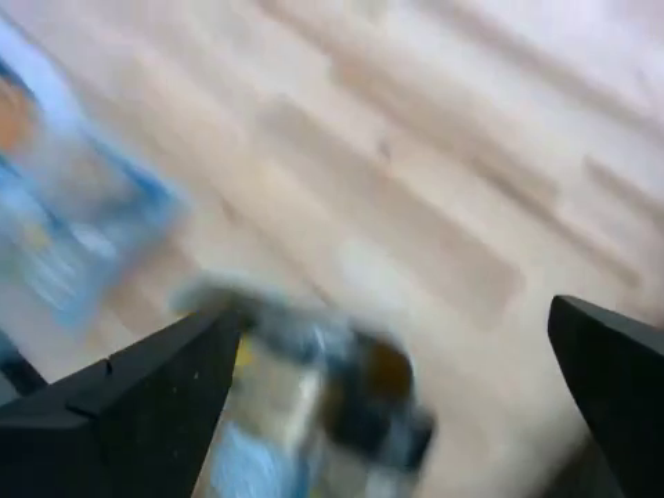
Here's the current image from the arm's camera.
Operator: Is the surface at 176,350 at less than 5 cm from the camera? Yes or no?
Robot: No
Operator: Estimate the distance from the camera to the surface at 544,356. I need it in cm. Leave out the unit.
Robot: 29.6
Operator: Of the surface at 494,201 and the surface at 168,26, which is a longer way from the camera?
Robot: surface at 168,26
Operator: does the camera sit more than 50 cm from the surface at 652,217
Yes or no?
Robot: No
Operator: how far is the surface at 168,26 from the surface at 176,350 in real life
I need it in cm. Leave out the unit.
Robot: 37.6
Operator: In this picture, how far from the camera is the surface at 64,69? I need it in cm. Leave out the unit.
Robot: 39.2
Operator: What's the range from the camera to the surface at 309,60? I need it in cm. Leave out the unit.
Robot: 35.3
